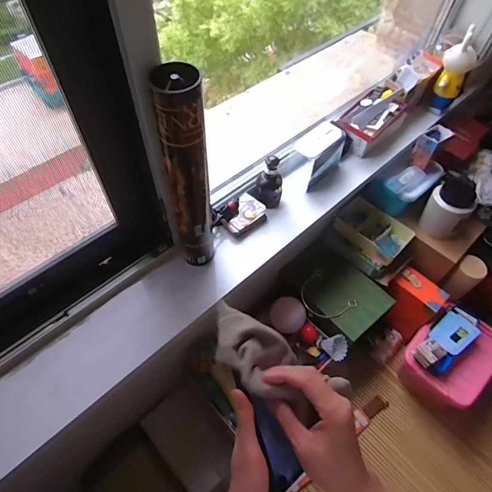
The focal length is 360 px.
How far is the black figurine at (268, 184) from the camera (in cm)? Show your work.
Edges: (270, 155), (268, 208)
Actual span ≈ 12.0 cm
Span in pixels = √((270 - 268)² + (208 - 155)²) = 53 px
Distance from the camera = focal length · actual span / span in pixels = 360 · 12.0 / 53 = 81.5 cm
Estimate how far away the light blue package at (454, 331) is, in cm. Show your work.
Edges: (471, 316), (442, 348)
Actual span ≈ 11.9 cm
Span in pixels = √((471 - 442)² + (348 - 316)²) = 43 px
Distance from the camera = focal length · actual span / span in pixels = 360 · 11.9 / 43 = 99.6 cm
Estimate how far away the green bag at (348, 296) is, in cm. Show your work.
Edges: (293, 261), (370, 327)
Actual span ≈ 27.9 cm
Span in pixels = √((370 - 293)² + (327 - 261)²) = 101 px
Distance from the camera = focal length · actual span / span in pixels = 360 · 27.9 / 101 = 99.4 cm
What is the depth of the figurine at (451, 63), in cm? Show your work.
Edges: (475, 25), (429, 108)
Actual span ≈ 26.0 cm
Span in pixels = √((475 - 429)² + (108 - 25)²) = 95 px
Distance from the camera = focal length · actual span / span in pixels = 360 · 26.0 / 95 = 98.5 cm
